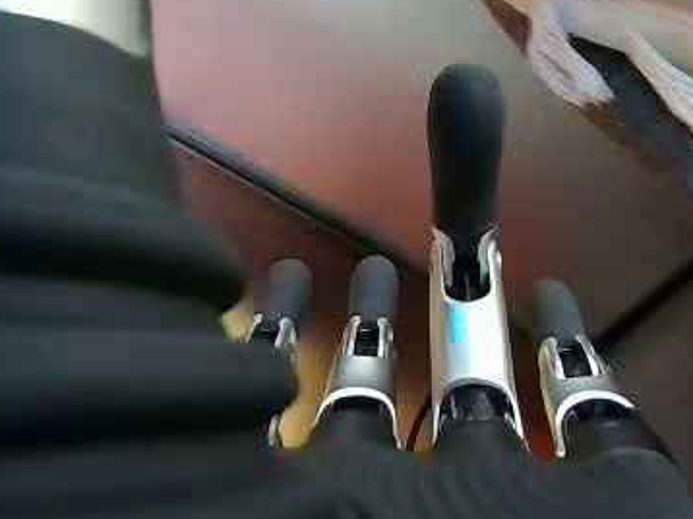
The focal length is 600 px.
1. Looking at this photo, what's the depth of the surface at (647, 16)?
234 mm
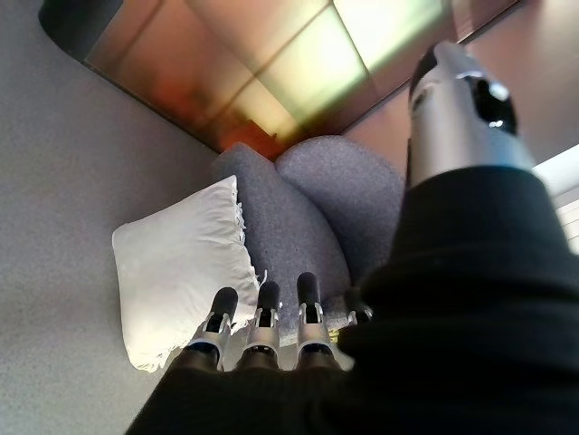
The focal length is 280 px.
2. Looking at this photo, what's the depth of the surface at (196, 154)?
1384 mm
